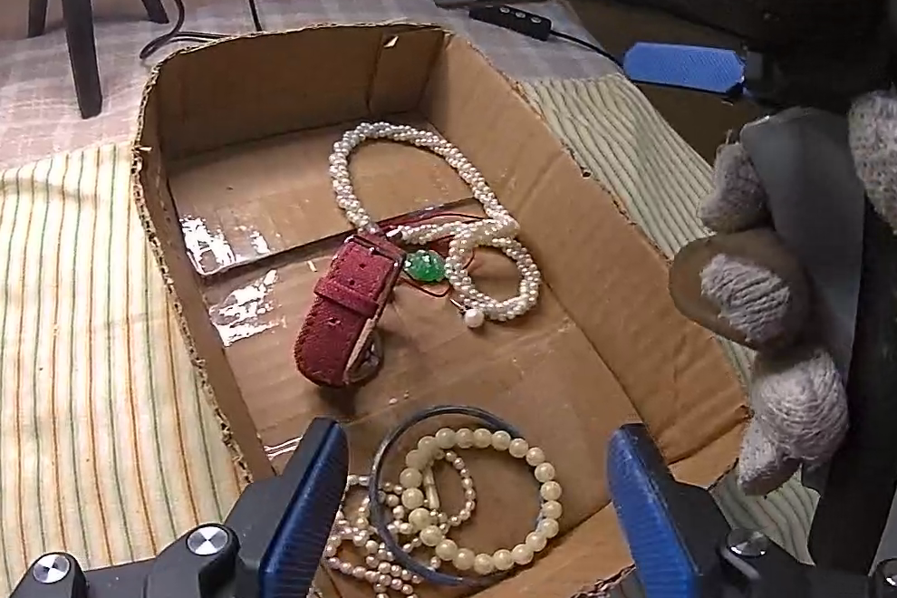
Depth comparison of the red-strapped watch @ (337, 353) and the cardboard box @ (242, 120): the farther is the cardboard box.
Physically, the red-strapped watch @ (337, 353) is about 5.4 cm in length.
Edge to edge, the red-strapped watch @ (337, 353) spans 2.2 cm.
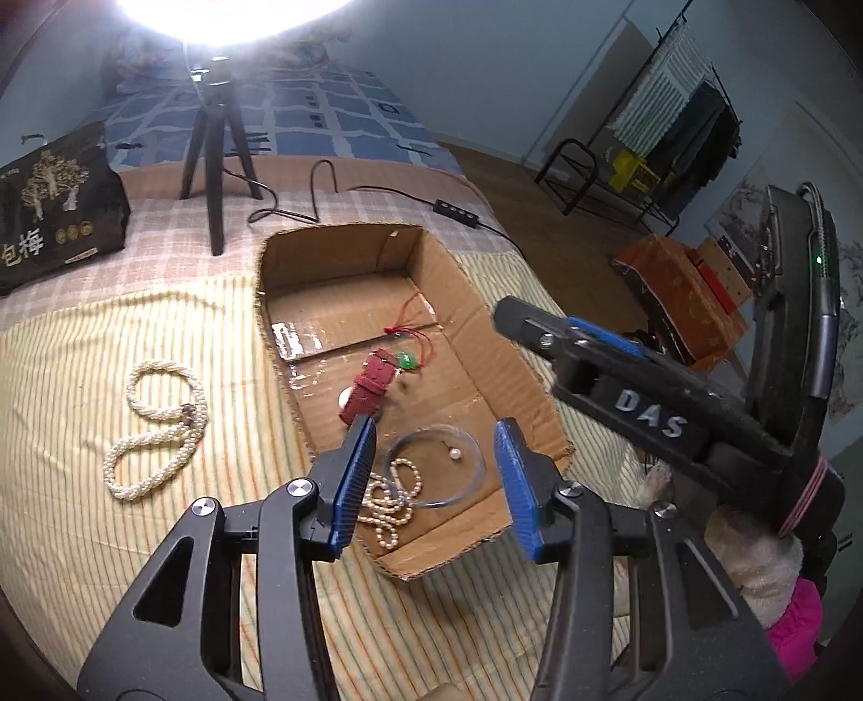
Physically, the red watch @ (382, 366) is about 5.3 cm in length.
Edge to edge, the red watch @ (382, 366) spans 2.1 cm.
